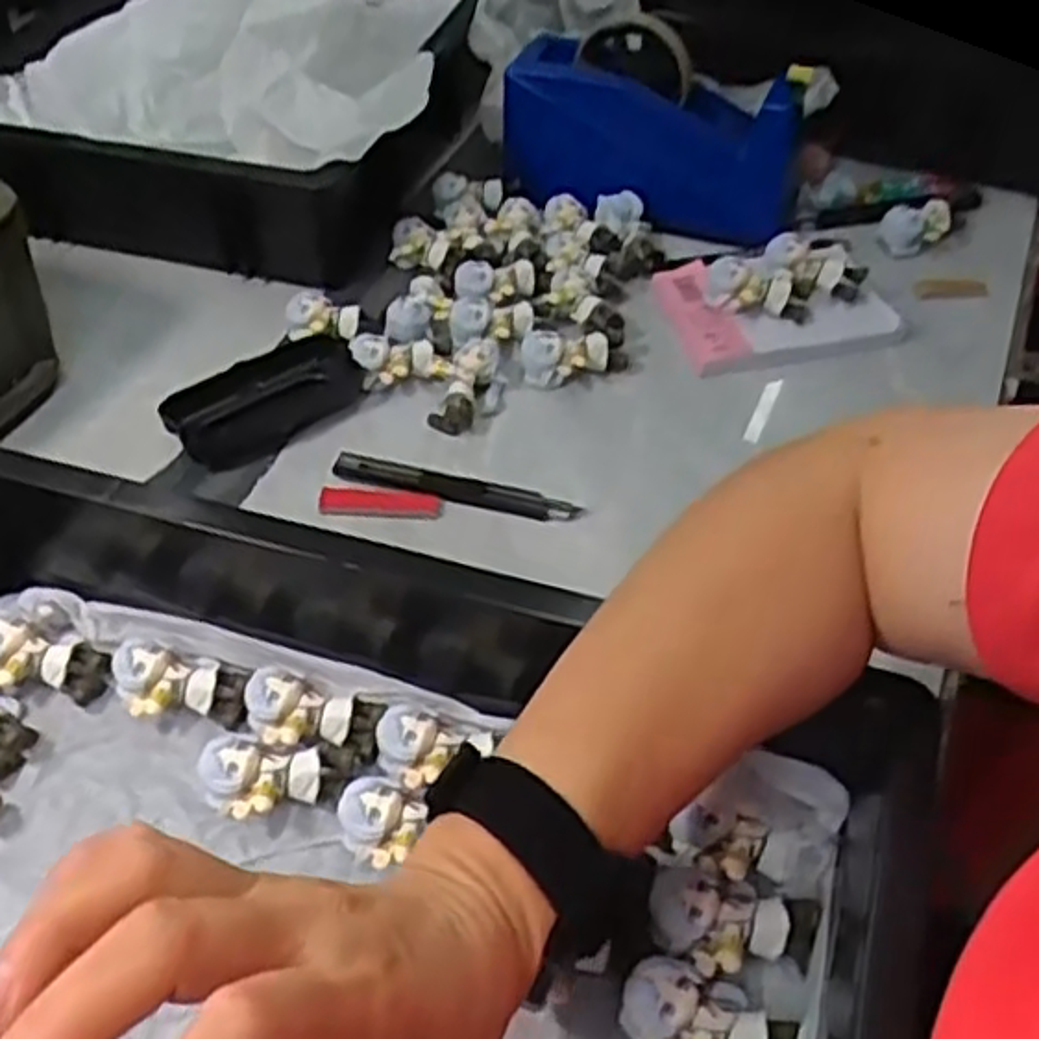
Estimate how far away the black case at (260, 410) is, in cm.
62.3
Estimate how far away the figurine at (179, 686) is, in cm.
48.0
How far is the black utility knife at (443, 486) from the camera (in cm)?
58.6
